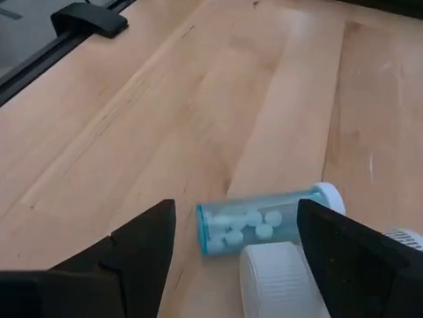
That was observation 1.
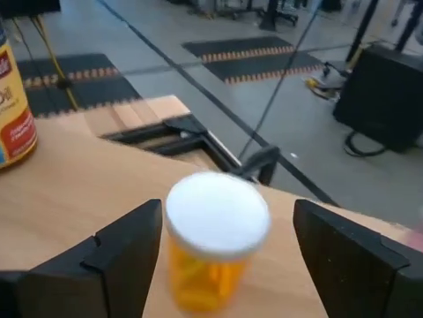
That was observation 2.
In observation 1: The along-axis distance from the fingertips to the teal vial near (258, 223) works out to 0.6 cm.
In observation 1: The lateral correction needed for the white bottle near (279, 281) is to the right.
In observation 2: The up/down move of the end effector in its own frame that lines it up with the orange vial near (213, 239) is 1.0 cm down.
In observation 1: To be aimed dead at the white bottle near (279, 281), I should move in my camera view down.
